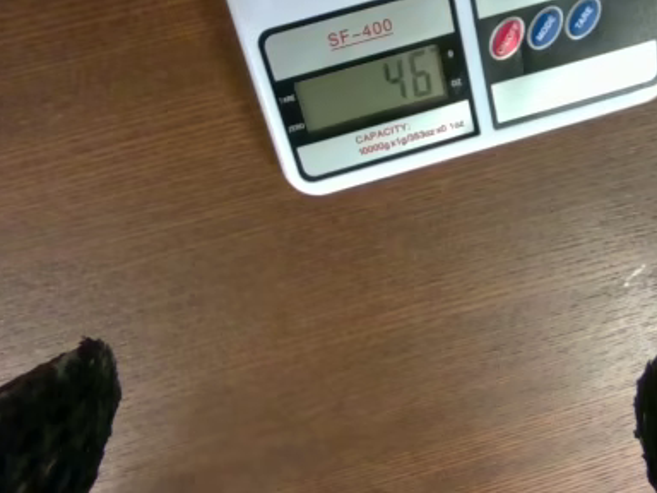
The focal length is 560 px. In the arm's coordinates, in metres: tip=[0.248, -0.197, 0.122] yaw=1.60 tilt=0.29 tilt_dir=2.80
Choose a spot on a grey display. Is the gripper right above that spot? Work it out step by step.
Grey display: pixel (396, 81)
Spot straight below the gripper: (349, 210)
Offset right in the picture ~ 0.016 m
Offset up in the picture ~ 0.052 m
Picture right, in the arm's axes = (cos(yaw), sin(yaw)) = (cos(1.60), sin(1.60)) = (-0.029, 1.000)
Picture up, in the arm's axes = (-sin(yaw), cos(yaw)) = (-1.000, -0.029)
Move = offset right * picture right + offset up * picture up = 0.016 * (-0.029, 1.000) + 0.052 * (-1.000, -0.029) = (-0.052, 0.014) m
Goal = tip + move = (0.248, -0.197) + (-0.052, 0.014) = (0.196, -0.183) m
Distance to move = sqrt((-0.052)**2 + 0.014**2) = 0.054 m
Lined up (within 0.02 m)? 0.054 >= 0.02, so no
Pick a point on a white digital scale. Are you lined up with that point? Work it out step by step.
White digital scale: pixel (449, 2)
Spot straight below the gripper: (349, 210)
Offset right in the picture ~ 0.033 m
Offset up in the picture ~ 0.078 m
Picture right, in the arm's axes = (cos(yaw), sin(yaw)) = (cos(1.60), sin(1.60)) = (-0.029, 1.000)
Picture up, in the arm's axes = (-sin(yaw), cos(yaw)) = (-1.000, -0.029)
Move = offset right * picture right + offset up * picture up = 0.033 * (-0.029, 1.000) + 0.078 * (-1.000, -0.029) = (-0.079, 0.031) m
Goal = tip + move = (0.248, -0.197) + (-0.079, 0.031) = (0.169, -0.166) m
Distance to move = sqrt((-0.079)**2 + 0.031**2) = 0.085 m
Lined up (within 0.02 m)? 0.085 >= 0.02, so no
